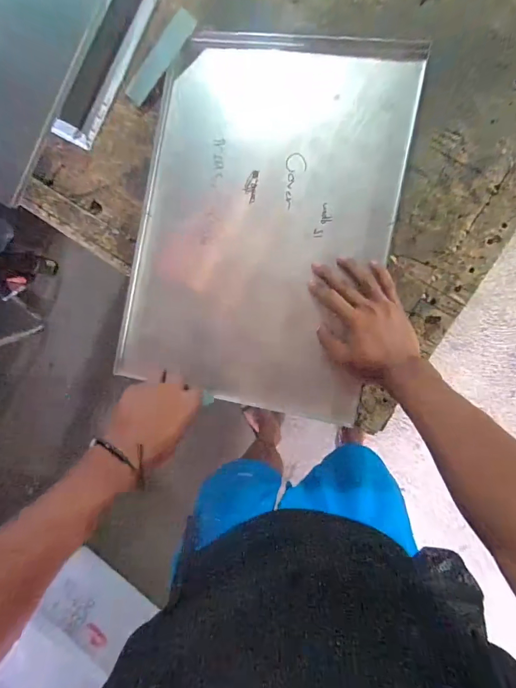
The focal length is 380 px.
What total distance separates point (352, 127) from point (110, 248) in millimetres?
386

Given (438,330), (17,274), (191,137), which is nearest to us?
(438,330)

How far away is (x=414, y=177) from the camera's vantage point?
50.0cm

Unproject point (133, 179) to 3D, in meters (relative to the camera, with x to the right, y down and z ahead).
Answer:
(-0.188, -0.248, 0.576)

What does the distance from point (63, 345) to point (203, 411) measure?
685mm

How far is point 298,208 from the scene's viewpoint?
52.8cm

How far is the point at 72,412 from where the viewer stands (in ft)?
5.413

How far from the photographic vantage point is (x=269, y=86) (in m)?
0.536

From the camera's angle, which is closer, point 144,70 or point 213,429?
point 144,70

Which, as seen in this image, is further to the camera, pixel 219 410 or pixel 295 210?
pixel 219 410

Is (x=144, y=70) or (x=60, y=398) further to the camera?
(x=60, y=398)

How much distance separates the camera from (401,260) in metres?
0.504

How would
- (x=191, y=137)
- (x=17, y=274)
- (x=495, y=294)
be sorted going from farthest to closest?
(x=17, y=274)
(x=495, y=294)
(x=191, y=137)

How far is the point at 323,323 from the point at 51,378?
1428mm

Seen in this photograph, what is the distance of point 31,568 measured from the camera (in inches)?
12.22

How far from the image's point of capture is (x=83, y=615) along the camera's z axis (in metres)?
1.313

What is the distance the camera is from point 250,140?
0.535 meters

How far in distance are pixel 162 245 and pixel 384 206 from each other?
0.314 metres

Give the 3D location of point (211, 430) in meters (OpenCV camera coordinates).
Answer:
(-0.160, 0.300, 1.322)

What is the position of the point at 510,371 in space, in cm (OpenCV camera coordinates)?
(79.0, 8.7, 119.6)

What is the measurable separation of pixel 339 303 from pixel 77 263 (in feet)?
4.305

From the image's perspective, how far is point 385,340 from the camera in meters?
0.467

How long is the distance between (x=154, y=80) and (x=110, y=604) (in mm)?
1583
